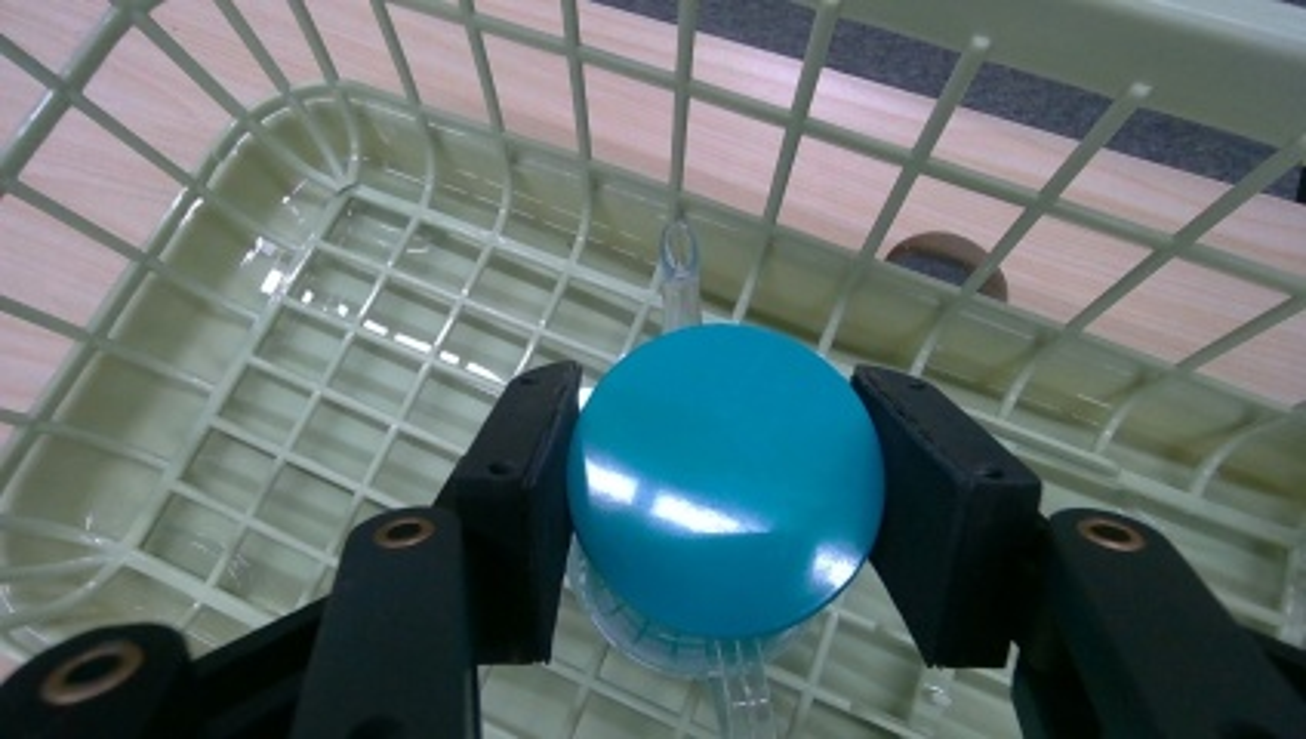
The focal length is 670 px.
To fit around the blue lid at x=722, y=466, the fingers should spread 4 cm.
